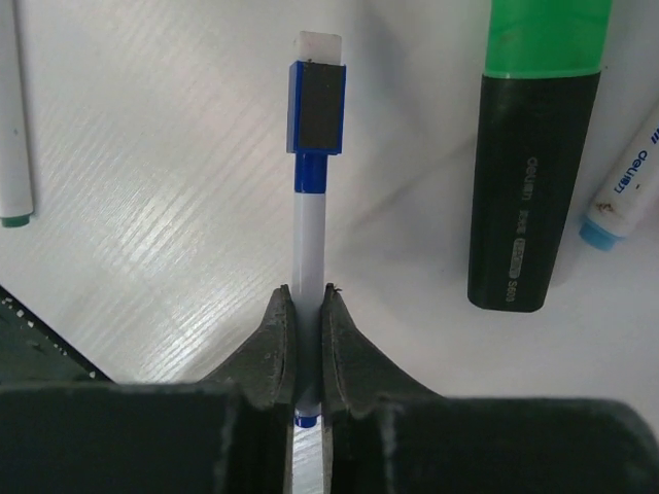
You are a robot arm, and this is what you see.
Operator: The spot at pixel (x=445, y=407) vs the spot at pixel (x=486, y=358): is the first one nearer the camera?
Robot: Yes
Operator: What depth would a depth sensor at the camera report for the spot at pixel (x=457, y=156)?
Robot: Roughly 13.7 centimetres
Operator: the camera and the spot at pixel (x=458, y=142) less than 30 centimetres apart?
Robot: Yes
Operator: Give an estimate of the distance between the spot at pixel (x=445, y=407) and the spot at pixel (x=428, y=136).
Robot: Roughly 11.4 centimetres
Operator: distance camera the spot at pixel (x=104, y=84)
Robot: Roughly 15.2 centimetres
